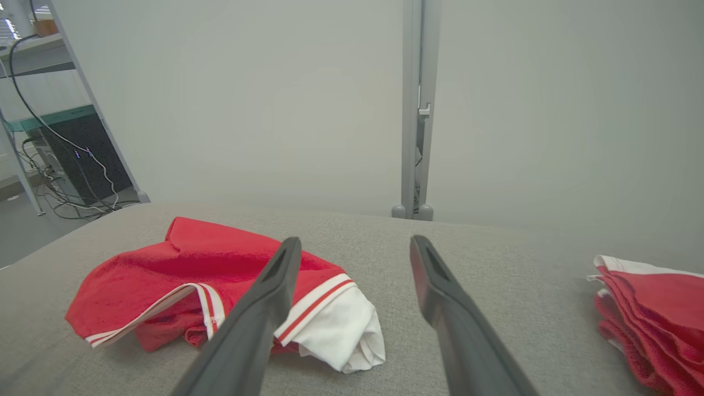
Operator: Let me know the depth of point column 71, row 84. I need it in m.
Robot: 1.480 meters.
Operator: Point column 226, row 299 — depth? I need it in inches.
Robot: 9.0 inches.
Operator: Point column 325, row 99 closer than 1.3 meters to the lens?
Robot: Yes.
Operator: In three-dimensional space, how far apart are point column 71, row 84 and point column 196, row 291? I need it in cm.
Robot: 208.7 centimeters.
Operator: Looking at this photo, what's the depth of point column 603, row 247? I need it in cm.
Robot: 36.2 centimeters.
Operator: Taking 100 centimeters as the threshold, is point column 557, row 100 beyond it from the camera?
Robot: No.
